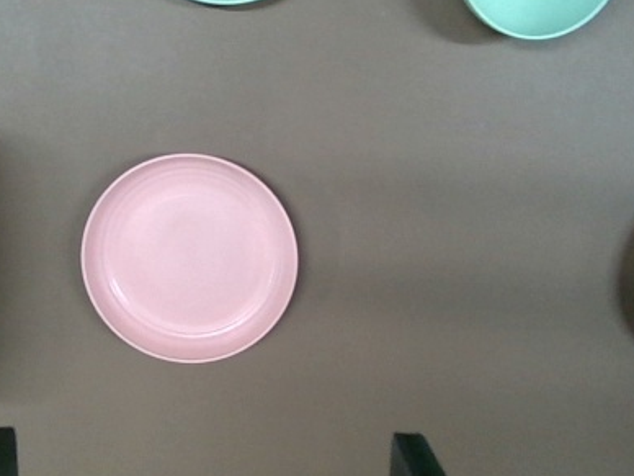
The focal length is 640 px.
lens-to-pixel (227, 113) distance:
0.57 metres.
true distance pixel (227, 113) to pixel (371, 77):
0.13 metres.
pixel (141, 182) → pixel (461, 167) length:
0.30 metres.
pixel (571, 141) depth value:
0.61 metres.
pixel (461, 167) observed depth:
0.60 metres.
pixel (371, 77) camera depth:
0.58 metres.
